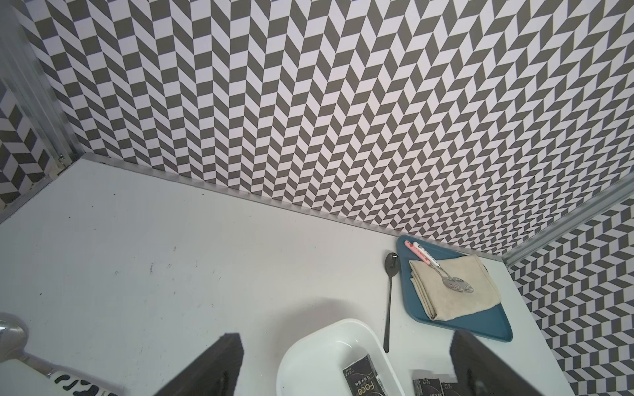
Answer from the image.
tool tip to the box at (308, 346) along axis - 153 mm
lateral gap to the box at (308, 346) - left: 36 mm
